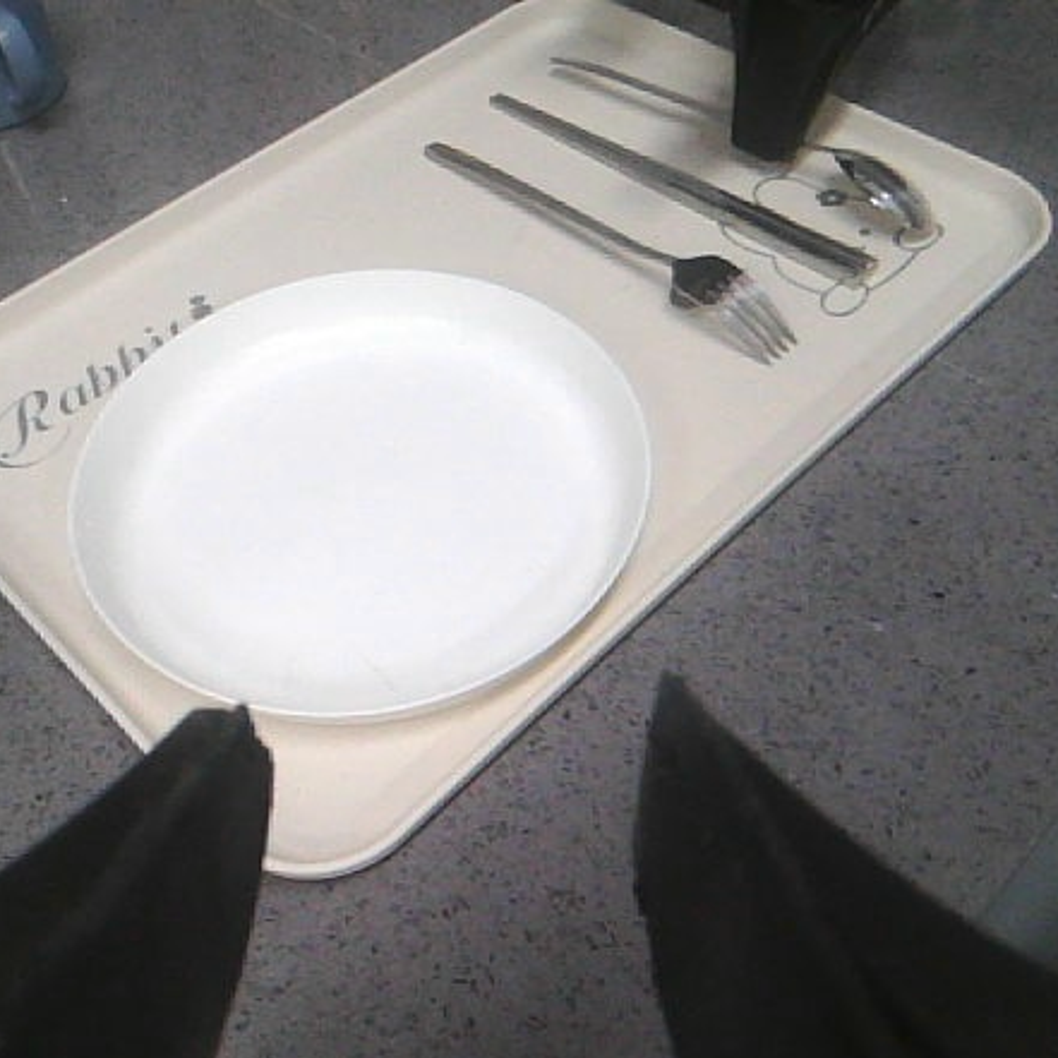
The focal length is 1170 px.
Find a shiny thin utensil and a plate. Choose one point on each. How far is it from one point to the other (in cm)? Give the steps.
Shiny thin utensil: pixel (891, 193), depth ~ 45.6 cm
Plate: pixel (363, 490), depth ~ 38.8 cm
Difference in the image plane ~ 23.0 cm
Depth difference = 45.6 - 38.8 = 6.8 cm
Distance = sqrt(difference in the image plane**2 + depth difference**2) = sqrt(23.0**2 + 6.8**2) = 24.0 cm
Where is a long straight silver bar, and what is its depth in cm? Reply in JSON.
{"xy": [816, 250], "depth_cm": 44.9}
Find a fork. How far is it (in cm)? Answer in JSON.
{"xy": [708, 286], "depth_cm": 42.9}
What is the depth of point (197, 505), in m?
0.389
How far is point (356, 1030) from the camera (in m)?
0.289
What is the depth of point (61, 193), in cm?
51.3
